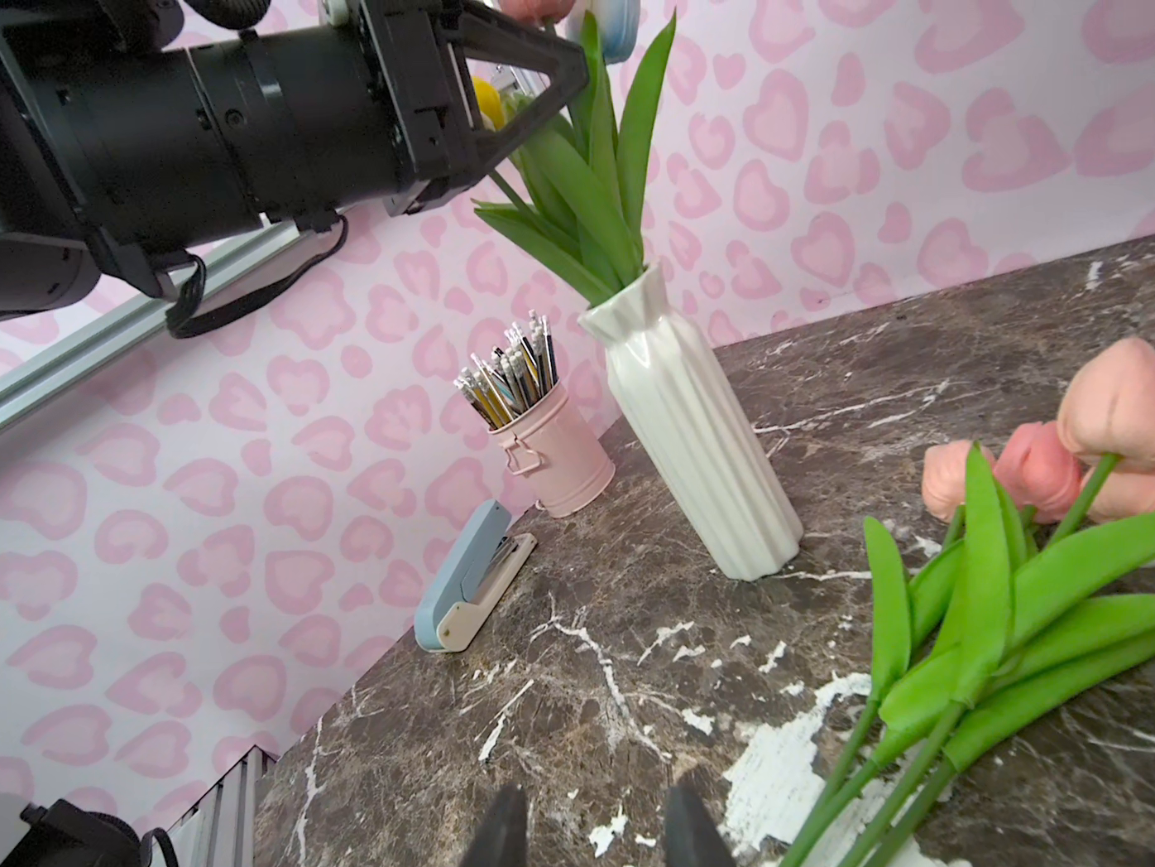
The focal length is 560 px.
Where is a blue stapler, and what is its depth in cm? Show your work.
Location: (472, 575)
Edges: (427, 651), (511, 517)
Size in the image = sqrt((511 - 427)^2 + (651 - 517)^2) = 158 px
Real size ≈ 14.7 cm
Depth = focal length * real size / size in the image = 560 * 14.7 / 158 = 52.1 cm
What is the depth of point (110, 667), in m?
0.561
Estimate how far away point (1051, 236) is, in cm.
44.8
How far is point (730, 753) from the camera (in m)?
0.267
